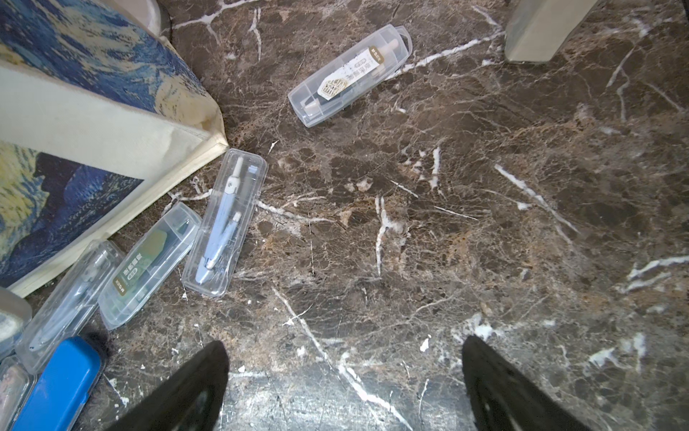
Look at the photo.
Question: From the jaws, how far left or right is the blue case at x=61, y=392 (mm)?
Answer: Left: 282 mm.

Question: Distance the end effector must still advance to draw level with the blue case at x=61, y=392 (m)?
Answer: About 0.075 m.

